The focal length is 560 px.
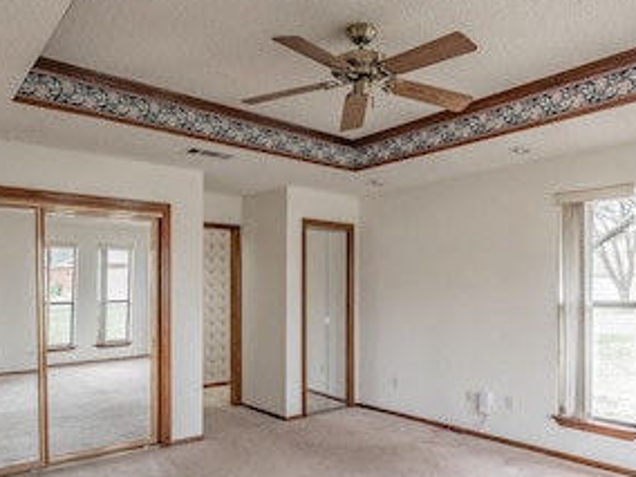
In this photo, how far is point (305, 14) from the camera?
2730 millimetres

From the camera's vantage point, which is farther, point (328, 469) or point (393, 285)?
point (393, 285)

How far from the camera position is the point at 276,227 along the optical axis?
5.87 meters

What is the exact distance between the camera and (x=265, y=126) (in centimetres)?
436

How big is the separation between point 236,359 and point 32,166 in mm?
3043

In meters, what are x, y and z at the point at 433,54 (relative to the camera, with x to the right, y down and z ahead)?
(0.49, -0.74, 2.39)

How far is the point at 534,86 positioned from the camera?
142 inches

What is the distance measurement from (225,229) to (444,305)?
2.62m

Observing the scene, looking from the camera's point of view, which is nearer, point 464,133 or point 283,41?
point 283,41

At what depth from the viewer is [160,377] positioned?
469 centimetres

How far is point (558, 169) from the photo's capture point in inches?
175

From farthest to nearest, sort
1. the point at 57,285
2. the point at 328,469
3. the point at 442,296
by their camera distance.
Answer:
the point at 57,285 → the point at 442,296 → the point at 328,469

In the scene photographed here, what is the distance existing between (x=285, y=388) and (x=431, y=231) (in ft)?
7.06

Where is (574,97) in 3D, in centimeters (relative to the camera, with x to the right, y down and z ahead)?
(159, -84, 347)

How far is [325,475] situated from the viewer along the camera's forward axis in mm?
3848

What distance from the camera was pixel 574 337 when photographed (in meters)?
4.28

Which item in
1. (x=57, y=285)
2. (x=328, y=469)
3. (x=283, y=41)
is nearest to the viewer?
(x=283, y=41)

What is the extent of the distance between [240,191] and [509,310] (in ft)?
10.0

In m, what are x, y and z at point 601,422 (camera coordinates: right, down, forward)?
(2.20, 1.44, 4.06)

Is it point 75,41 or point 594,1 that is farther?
point 75,41

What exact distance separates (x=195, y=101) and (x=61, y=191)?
1285 millimetres

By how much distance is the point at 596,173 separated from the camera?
420 cm

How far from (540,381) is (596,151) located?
186 cm
